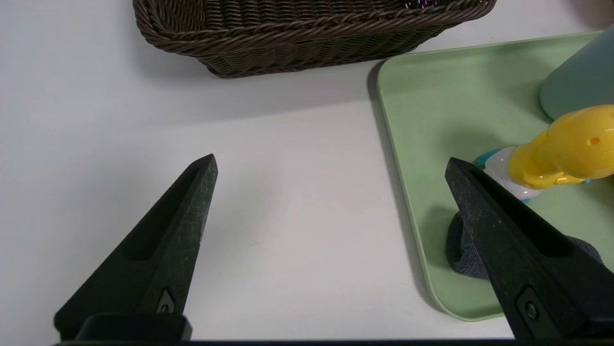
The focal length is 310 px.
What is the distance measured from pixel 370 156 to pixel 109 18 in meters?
0.342

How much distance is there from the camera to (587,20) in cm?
37.0

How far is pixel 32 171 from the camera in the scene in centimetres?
30.2

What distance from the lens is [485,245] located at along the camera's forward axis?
0.094 metres

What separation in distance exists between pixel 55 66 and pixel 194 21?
16.7 cm

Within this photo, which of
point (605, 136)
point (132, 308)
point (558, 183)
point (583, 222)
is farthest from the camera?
point (583, 222)

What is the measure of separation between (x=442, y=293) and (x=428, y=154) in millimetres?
132

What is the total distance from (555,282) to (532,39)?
387 mm

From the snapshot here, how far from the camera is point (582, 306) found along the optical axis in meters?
0.061

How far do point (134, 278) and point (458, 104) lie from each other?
0.345m

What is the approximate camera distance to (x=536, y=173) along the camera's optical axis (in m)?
0.255

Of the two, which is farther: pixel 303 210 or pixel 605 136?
pixel 303 210

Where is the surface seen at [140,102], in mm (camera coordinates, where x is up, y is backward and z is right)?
(77, -327, -176)

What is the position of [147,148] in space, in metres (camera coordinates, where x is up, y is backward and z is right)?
(0.027, -0.312, -0.161)

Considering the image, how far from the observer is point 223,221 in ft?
0.957

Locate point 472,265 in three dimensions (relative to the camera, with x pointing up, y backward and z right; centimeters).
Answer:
(-7.2, -24.4, 13.2)

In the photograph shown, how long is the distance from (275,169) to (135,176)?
0.452 feet

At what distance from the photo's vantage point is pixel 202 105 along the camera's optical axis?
0.327 m

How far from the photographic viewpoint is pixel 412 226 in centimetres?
28.5

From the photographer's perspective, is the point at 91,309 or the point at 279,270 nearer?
the point at 91,309

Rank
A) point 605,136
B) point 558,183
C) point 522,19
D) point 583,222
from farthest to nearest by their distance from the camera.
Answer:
point 522,19 > point 583,222 > point 558,183 > point 605,136

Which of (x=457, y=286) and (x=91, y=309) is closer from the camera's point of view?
(x=91, y=309)

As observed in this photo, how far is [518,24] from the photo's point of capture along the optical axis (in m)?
0.366
